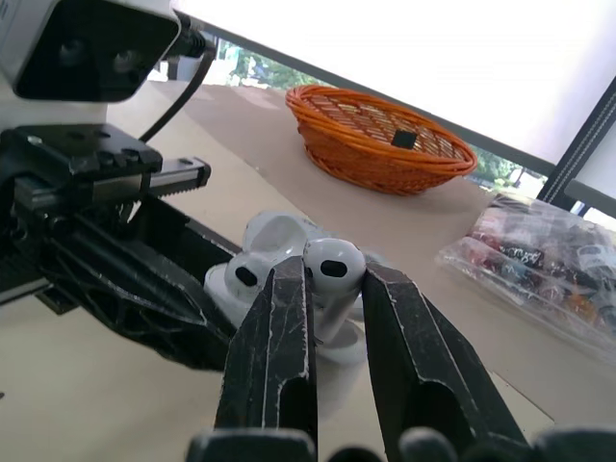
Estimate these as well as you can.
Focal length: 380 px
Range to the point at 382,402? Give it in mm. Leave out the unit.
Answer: 76
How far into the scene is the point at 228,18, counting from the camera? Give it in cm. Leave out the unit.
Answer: 108.8
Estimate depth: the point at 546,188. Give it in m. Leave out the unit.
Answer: 0.655
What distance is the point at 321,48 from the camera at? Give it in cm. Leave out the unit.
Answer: 93.2
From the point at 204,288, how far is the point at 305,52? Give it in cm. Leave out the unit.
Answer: 98.1
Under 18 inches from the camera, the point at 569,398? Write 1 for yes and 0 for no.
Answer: 1
